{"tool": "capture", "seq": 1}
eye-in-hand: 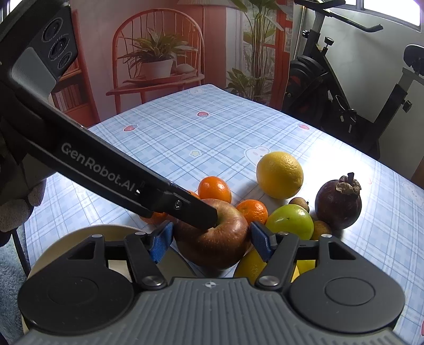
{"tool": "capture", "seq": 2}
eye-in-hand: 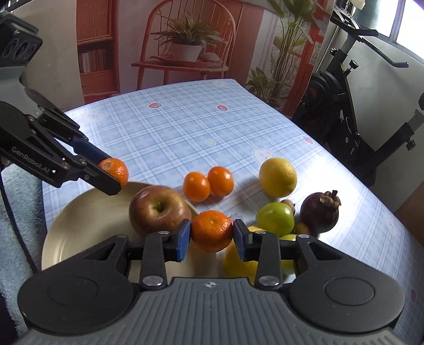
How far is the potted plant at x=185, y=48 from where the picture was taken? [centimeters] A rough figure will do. ~75 cm
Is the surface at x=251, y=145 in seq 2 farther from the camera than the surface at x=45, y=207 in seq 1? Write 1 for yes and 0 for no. 1
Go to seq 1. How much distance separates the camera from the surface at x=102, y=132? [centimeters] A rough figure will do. ~38 cm
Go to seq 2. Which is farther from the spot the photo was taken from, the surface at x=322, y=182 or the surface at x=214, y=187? the surface at x=322, y=182
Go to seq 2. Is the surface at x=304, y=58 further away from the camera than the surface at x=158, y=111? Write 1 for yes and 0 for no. 1
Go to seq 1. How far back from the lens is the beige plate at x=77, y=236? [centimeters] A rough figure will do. ~17 cm
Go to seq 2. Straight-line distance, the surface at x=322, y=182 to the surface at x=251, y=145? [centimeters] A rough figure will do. ~15 cm
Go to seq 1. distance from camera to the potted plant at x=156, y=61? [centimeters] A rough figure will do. ~73 cm
